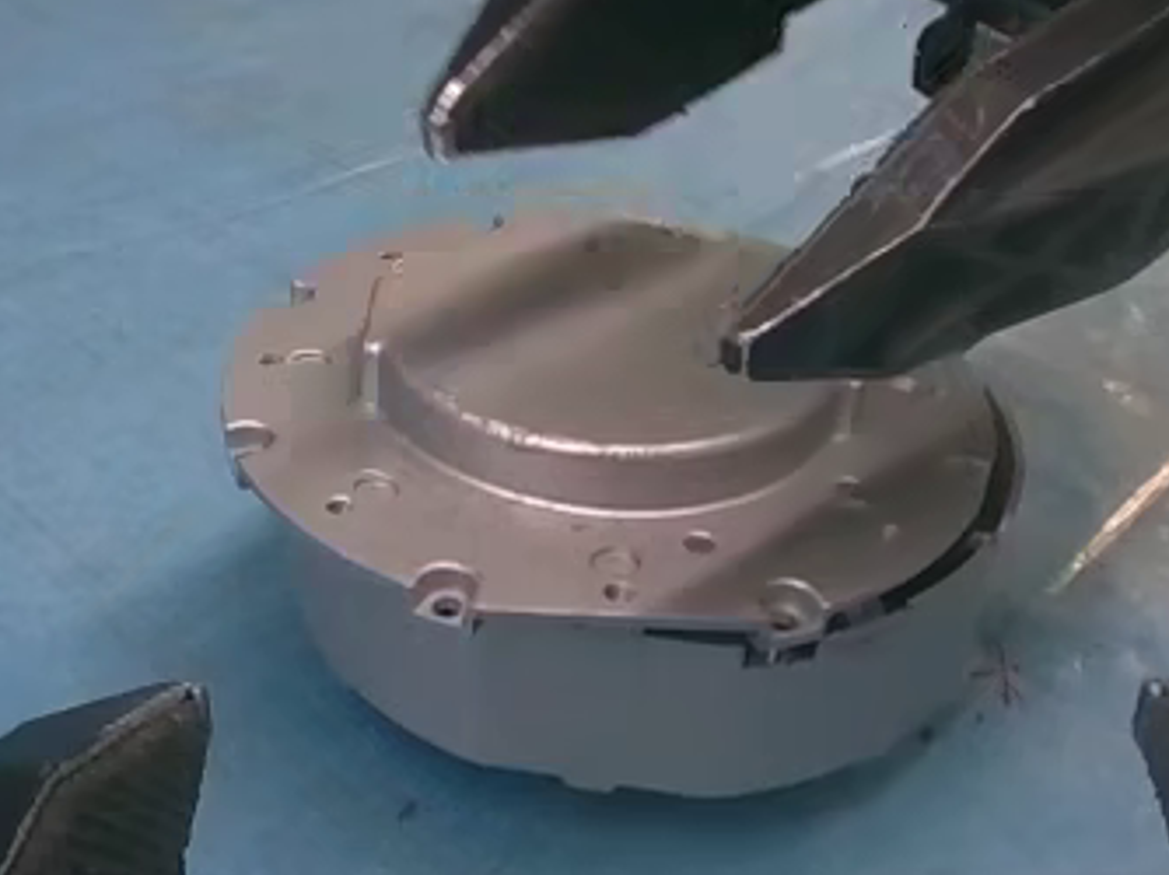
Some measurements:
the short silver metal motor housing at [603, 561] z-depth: 14.3 cm
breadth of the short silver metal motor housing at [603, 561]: 8.7 cm
